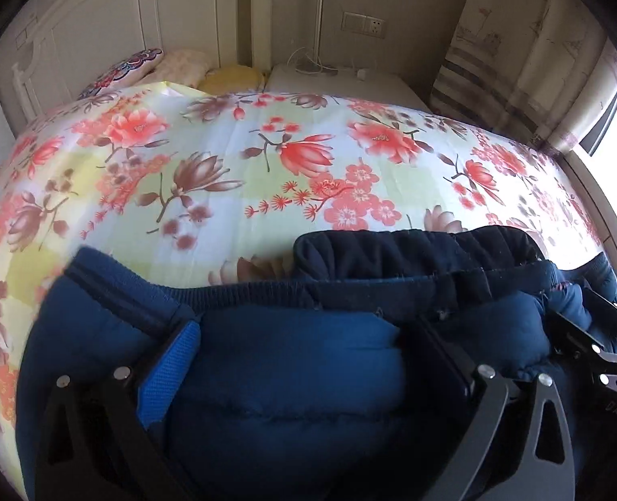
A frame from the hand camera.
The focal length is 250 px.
Compute the depth of the spot at (197, 239) in camera coordinates. Measure in meters. Format: JSON
Answer: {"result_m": 0.161}
From the camera's viewpoint, is the spot at (476, 275) closer in than the spot at (277, 355)? Format: JSON
Answer: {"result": false}
As seen in the photo, which lies farther from the camera: the spot at (181, 103) or the spot at (271, 165)? Format: JSON
Answer: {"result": "spot at (181, 103)"}
From where the camera stands, is the spot at (259, 375) or the spot at (361, 41) closer? Format: JSON
Answer: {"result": "spot at (259, 375)"}
